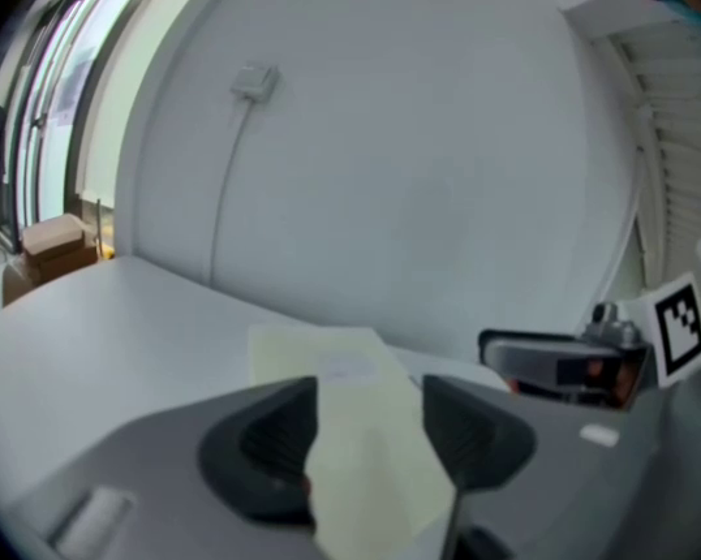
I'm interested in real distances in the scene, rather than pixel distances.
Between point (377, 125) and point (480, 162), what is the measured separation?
0.966ft

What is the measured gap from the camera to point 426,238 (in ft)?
1.617

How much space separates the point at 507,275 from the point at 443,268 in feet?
0.918

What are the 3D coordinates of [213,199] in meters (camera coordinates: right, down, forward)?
(-0.337, -0.192, 0.413)

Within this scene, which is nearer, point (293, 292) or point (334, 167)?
point (334, 167)

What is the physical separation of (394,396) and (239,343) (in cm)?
29.3

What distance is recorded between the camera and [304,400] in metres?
0.082

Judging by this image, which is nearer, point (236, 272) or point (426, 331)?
point (236, 272)

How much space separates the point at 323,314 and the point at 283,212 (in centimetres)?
29.0

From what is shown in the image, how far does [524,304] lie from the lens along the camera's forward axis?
2.063 ft

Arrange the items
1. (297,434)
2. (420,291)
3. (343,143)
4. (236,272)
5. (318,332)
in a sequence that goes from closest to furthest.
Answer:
(297,434) → (318,332) → (343,143) → (236,272) → (420,291)

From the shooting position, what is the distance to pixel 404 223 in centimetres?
47.3

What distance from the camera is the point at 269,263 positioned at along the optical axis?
0.488 metres

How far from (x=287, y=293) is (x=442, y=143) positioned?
560 mm

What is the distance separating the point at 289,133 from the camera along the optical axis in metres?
0.377

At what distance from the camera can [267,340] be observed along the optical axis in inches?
11.46

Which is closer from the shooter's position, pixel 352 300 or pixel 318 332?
pixel 318 332

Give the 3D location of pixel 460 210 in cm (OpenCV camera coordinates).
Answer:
(29.6, -19.2, 46.7)

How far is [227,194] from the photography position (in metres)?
0.414

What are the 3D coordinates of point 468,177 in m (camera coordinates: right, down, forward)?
(0.310, -0.277, 0.434)

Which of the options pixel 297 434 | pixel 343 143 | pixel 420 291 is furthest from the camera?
pixel 420 291

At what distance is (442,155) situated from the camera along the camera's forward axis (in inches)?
16.18

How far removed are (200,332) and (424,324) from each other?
596mm
